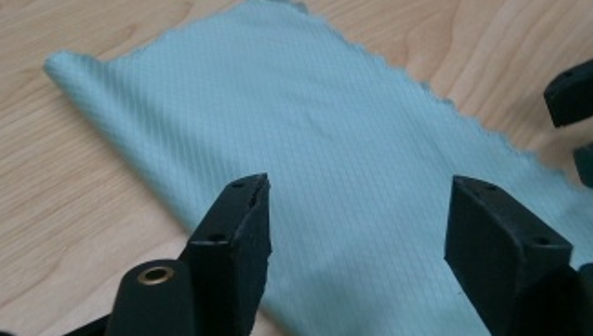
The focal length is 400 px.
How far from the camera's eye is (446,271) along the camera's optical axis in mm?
135

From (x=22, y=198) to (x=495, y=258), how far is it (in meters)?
0.158

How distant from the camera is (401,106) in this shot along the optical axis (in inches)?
7.15

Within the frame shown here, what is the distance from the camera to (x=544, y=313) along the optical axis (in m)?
0.065

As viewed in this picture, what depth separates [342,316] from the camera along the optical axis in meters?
0.125

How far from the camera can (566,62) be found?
8.08 inches

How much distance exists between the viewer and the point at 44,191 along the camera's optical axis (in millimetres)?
151

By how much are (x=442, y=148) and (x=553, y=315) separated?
0.110 meters

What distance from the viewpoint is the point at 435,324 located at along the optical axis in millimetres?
124

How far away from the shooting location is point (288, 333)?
123 millimetres

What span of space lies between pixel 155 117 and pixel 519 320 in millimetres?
152

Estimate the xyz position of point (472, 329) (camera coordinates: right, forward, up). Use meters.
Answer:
(0.058, 0.124, -0.053)

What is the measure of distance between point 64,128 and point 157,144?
0.040 m

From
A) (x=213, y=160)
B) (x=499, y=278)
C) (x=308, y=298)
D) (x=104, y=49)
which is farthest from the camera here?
(x=104, y=49)

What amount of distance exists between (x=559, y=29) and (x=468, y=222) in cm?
20.3

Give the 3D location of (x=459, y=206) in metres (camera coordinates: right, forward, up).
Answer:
(0.037, 0.088, -0.009)

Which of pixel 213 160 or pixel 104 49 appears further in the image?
pixel 104 49

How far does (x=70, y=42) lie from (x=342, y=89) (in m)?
0.134

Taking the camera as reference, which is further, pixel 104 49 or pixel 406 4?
pixel 406 4

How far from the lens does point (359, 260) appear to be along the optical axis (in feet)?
0.448

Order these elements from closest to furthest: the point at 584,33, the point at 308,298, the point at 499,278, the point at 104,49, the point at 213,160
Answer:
the point at 499,278 < the point at 308,298 < the point at 213,160 < the point at 104,49 < the point at 584,33

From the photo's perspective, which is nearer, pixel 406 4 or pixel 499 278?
pixel 499 278

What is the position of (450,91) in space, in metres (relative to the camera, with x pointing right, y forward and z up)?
(0.075, 0.188, 0.037)
